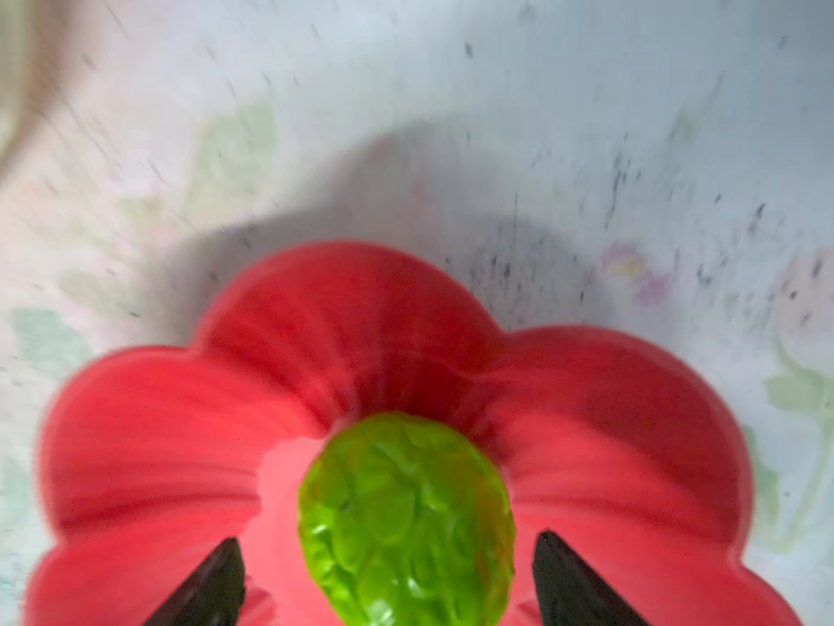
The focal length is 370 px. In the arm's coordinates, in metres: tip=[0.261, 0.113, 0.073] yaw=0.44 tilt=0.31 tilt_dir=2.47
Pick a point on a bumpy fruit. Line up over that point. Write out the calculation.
Bumpy fruit: pixel (407, 528)
Where the gripper would land: (382, 547)
Offset right in the image ≈ 0.006 m
Offset up in the image ≈ 0.003 m
Image right, in the arm's axes = (cos(yaw), sin(yaw)) = (cos(0.44), sin(0.44)) = (0.905, 0.426)
Image up, in the arm's axes = (-sin(yaw), cos(yaw)) = (-0.426, 0.905)
Move = offset right × image right + offset up × image up = 0.006 × (0.905, 0.426) + 0.003 × (-0.426, 0.905) = (0.004, 0.005) m
Goal = tip + move = (0.261, 0.113) + (0.004, 0.005) = (0.265, 0.118) m
Distance to move = √(0.004² + 0.005²) = 0.006 m
Lined up already (within 0.02 m)? 0.006 < 0.02, so yes
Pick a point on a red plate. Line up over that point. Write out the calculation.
Red plate: pixel (345, 306)
Where the gripper would land: (382, 547)
Offset right in the image ≈ -0.016 m
Offset up in the image ≈ 0.055 m
Image right, in the arm's axes = (cos(yaw), sin(yaw)) = (cos(0.44), sin(0.44)) = (0.905, 0.426)
Image up, in the arm's axes = (-sin(yaw), cos(yaw)) = (-0.426, 0.905)
Move = offset right × image right + offset up × image up = -0.016 × (0.905, 0.426) + 0.055 × (-0.426, 0.905) = (-0.038, 0.043) m
Goal = tip + move = (0.261, 0.113) + (-0.038, 0.043) = (0.223, 0.156) m
Distance to move = √((-0.038)² + 0.043²) = 0.057 m
Lined up already (within 0.02 m)? 0.057 ≥ 0.02, so no
